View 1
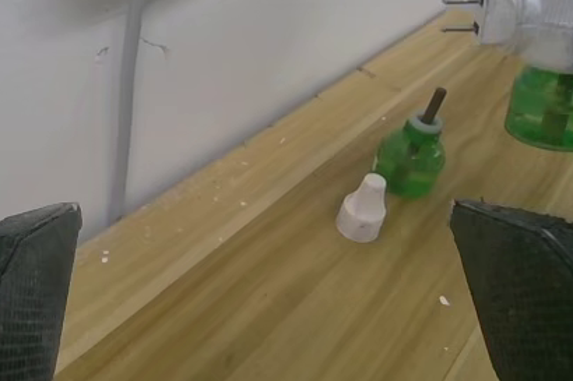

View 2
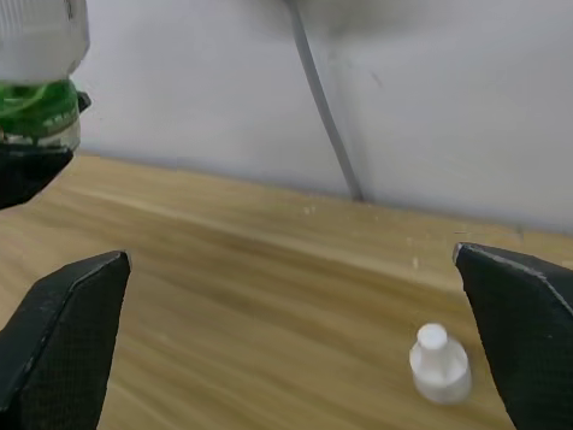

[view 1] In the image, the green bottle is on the right.
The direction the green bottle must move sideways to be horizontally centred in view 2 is right.
